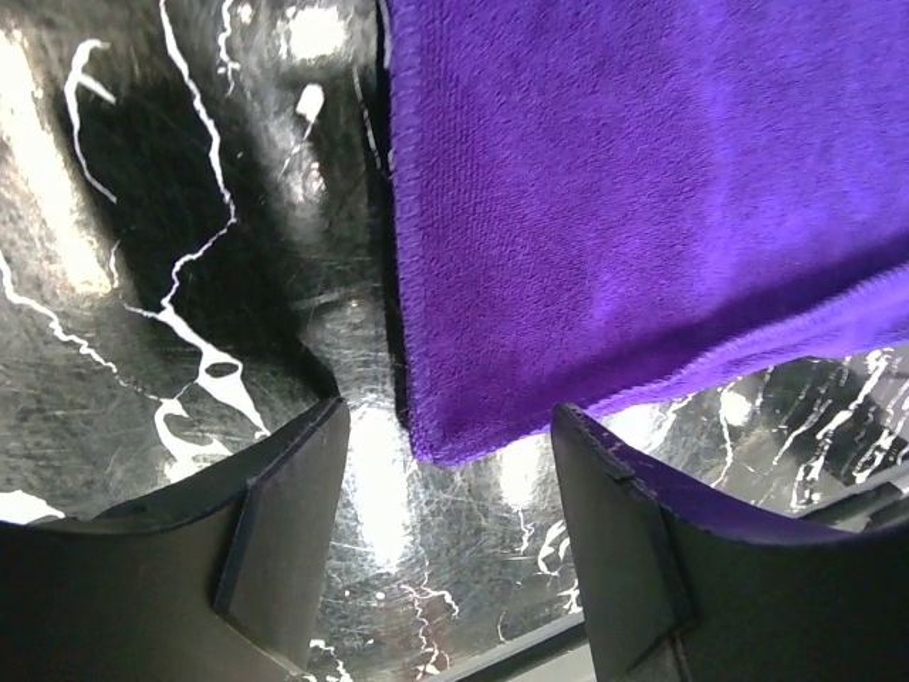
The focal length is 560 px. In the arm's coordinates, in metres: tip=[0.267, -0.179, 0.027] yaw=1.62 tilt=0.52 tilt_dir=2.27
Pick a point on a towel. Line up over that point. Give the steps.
Towel: pixel (651, 192)
Spot straight below the gripper: (436, 399)
Offset right in the picture ≈ 0.062 m
Offset up in the picture ≈ 0.052 m
Picture right, in the arm's axes = (cos(yaw), sin(yaw)) = (cos(1.62), sin(1.62)) = (-0.049, 0.999)
Picture up, in the arm's axes = (-sin(yaw), cos(yaw)) = (-0.999, -0.049)
Move = offset right * picture right + offset up * picture up = 0.062 * (-0.049, 0.999) + 0.052 * (-0.999, -0.049) = (-0.055, 0.059) m
Target = tip + move = (0.267, -0.179) + (-0.055, 0.059) = (0.212, -0.120) m
Length of the move = sqrt((-0.055)^2 + 0.059^2) = 0.081 m
Lined up before moving (within 0.02 m)? 0.081 >= 0.02, so no
